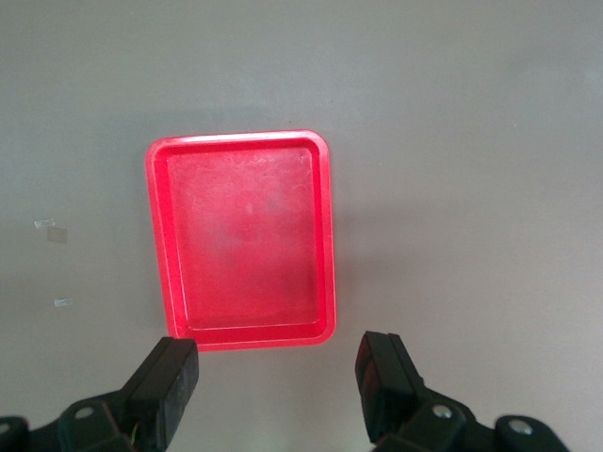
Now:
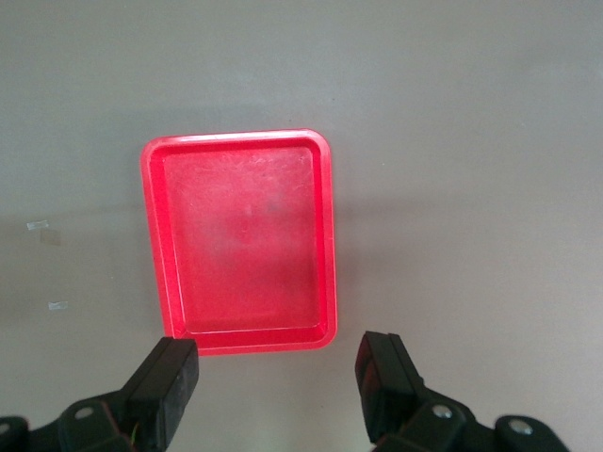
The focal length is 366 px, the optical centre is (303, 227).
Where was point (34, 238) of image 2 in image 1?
[41, 236]
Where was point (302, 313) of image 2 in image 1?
[302, 310]
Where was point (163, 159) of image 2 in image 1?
[167, 159]
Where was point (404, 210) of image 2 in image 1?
[402, 208]
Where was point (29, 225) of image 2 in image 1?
[37, 223]
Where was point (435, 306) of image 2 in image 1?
[433, 303]
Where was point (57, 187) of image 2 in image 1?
[64, 187]
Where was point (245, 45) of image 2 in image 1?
[246, 49]
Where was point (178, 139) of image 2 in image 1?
[182, 140]
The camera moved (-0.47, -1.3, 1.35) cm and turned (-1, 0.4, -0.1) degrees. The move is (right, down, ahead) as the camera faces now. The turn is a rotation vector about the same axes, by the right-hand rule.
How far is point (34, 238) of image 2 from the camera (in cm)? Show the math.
Same point in image 1: (41, 236)
Lens distortion: small
Corrected for the turn = (41, 236) rotated by (1, -0.4, 0.1) degrees = (37, 229)
Shift in y = 229 − 238 = -9 px, too small to triangulate
Depth by eye ≈ 55.2 cm
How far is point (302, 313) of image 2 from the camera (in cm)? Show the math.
Same point in image 1: (302, 310)
Lens distortion: small
Corrected for the turn = (302, 310) rotated by (1, -0.4, 0.1) degrees = (299, 303)
Shift in y = 303 − 313 = -10 px
Pixels from centre = 303 − 227 = 76 px
Depth = (focal length × move down − pixels from centre × move ahead) / shift = (366 × (-1.3) − 76 × 1.35) / (-10) = (-475.8 − 102.6) / (-10) = -578.4 / (-10) = 57.8 cm
